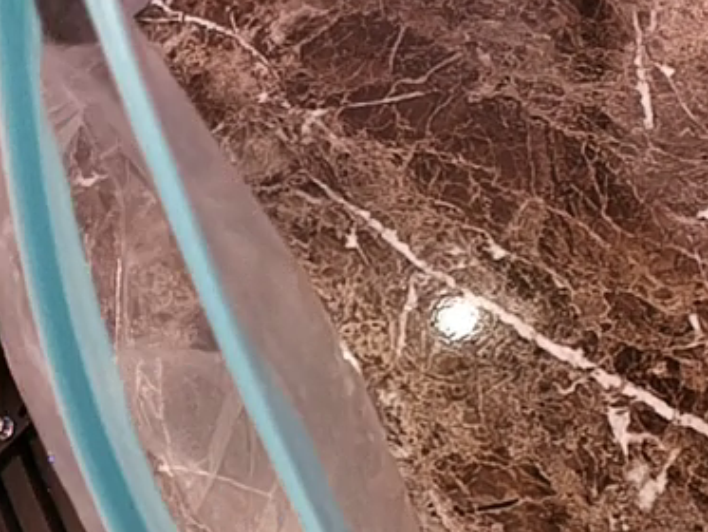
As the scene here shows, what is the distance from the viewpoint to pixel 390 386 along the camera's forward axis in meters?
0.279

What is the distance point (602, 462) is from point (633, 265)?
88mm

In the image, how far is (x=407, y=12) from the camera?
380 millimetres

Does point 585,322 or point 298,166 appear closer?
point 585,322

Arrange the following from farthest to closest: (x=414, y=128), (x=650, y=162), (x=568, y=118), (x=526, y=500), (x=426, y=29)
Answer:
(x=426, y=29) > (x=414, y=128) > (x=568, y=118) > (x=650, y=162) > (x=526, y=500)

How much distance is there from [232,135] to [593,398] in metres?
0.250

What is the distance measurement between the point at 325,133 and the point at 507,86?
0.102 m

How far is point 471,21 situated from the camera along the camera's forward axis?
0.360 meters

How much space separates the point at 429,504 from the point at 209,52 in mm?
325

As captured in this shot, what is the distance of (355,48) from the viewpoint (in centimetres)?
37.8

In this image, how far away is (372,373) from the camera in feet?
0.934

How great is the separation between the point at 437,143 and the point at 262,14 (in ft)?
0.588

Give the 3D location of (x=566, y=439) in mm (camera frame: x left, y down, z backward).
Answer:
(-86, 69, -245)

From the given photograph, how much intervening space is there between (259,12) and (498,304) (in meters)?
0.273

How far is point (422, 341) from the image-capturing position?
0.284m

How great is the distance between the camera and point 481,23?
35.7 centimetres

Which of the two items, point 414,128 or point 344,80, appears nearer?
point 414,128

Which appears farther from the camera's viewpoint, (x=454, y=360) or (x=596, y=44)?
(x=596, y=44)

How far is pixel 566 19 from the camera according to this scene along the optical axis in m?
0.340

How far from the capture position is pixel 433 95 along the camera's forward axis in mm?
343

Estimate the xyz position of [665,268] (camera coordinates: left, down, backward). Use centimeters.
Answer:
(-13.5, -0.1, -26.2)

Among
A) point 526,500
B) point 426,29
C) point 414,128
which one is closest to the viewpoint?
point 526,500

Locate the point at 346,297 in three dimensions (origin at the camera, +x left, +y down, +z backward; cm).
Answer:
(0.4, 1.5, -30.6)
